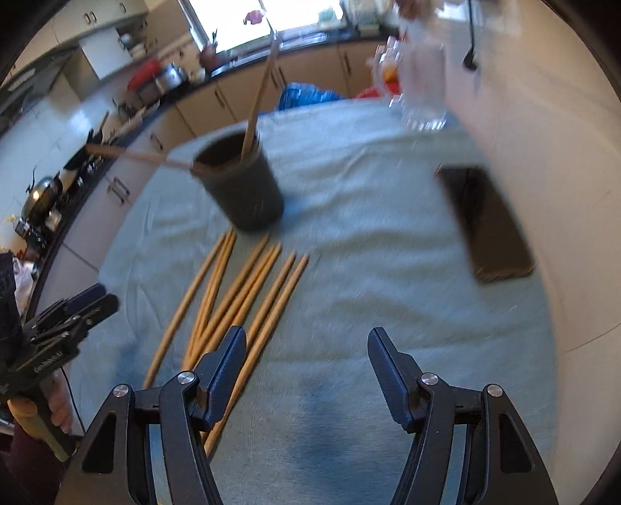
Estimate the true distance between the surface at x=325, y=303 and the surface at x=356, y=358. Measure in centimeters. 5.7
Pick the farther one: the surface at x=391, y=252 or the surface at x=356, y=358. surface at x=391, y=252
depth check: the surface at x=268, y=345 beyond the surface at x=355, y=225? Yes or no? No.
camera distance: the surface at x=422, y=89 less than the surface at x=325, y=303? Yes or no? No.
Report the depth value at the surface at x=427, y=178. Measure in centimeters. 25.5
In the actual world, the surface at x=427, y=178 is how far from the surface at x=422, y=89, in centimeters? 16.6
